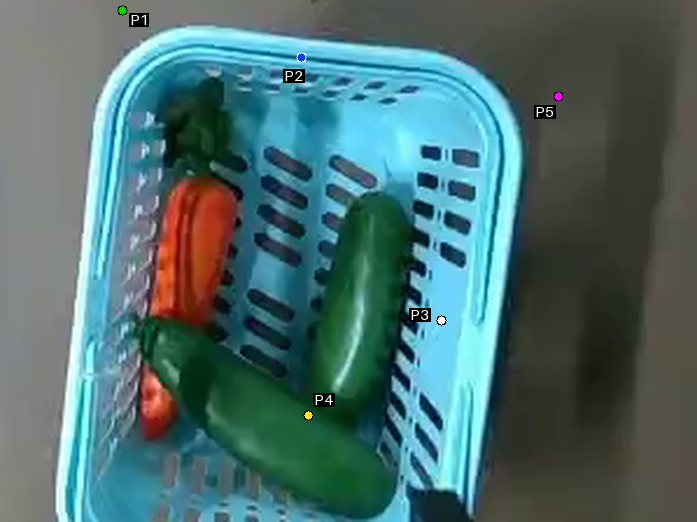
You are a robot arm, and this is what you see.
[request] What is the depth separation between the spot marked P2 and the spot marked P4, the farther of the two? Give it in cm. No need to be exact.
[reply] 11
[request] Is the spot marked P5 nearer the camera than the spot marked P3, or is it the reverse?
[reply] spot marked P3
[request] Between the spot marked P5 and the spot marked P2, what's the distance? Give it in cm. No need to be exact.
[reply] 23
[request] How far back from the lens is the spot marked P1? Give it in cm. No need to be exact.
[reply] 54
